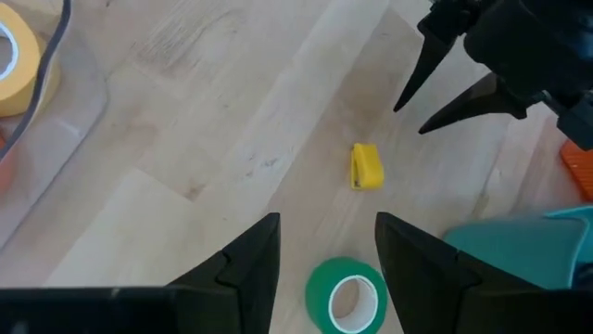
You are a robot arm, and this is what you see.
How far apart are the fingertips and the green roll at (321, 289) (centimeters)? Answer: About 13.4 cm straight-line.
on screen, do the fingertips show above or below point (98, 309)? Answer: In the photo, the fingertips are above point (98, 309).
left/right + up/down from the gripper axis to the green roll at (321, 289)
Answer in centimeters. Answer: It's 0.6 cm to the right and 10.5 cm down.
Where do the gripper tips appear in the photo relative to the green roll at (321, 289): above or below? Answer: In the photo, the gripper tips are above the green roll at (321, 289).
